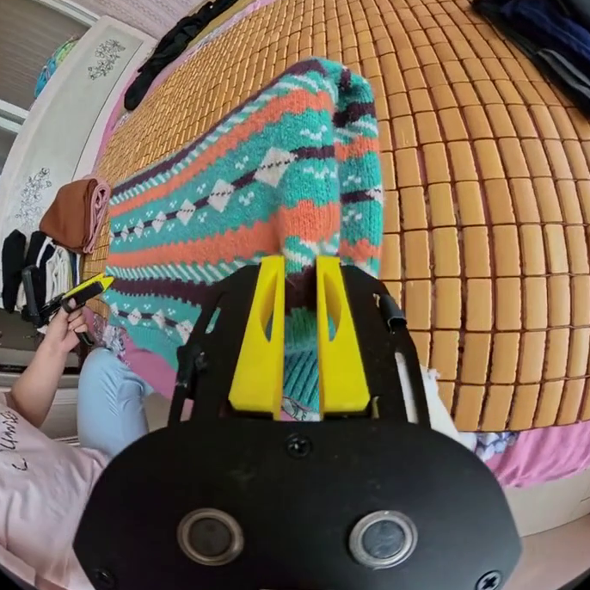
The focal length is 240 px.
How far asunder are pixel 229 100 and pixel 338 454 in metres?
0.475

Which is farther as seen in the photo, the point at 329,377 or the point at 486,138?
the point at 486,138

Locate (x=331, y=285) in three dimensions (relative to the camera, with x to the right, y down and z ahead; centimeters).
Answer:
(1.5, -0.4, 10.1)

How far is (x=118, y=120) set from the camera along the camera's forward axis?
32.36 inches

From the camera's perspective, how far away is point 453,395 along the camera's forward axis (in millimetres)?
152

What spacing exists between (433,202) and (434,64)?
0.169 meters

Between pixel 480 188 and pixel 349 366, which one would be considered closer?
pixel 349 366

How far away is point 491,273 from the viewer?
0.139m

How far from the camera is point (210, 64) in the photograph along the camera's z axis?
0.386 meters

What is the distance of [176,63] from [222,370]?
1032 millimetres

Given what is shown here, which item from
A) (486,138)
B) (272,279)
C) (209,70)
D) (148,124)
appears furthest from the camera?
(148,124)

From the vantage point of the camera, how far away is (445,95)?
0.147m

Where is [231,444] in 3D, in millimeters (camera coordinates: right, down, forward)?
(-14, 35, 50)

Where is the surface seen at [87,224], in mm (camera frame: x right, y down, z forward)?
(-682, -201, 590)

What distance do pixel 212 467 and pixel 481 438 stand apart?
197 mm

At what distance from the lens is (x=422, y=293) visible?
0.548 feet

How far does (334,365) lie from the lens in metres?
0.072

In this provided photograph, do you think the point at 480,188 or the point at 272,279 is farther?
the point at 480,188

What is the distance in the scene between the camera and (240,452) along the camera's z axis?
0.159 ft

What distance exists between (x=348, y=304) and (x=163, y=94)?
84.1cm

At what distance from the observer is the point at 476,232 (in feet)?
0.472

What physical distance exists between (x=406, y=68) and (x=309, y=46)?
0.176 metres

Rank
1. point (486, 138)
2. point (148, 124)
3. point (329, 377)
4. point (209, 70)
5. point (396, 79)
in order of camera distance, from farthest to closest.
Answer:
1. point (148, 124)
2. point (209, 70)
3. point (396, 79)
4. point (486, 138)
5. point (329, 377)
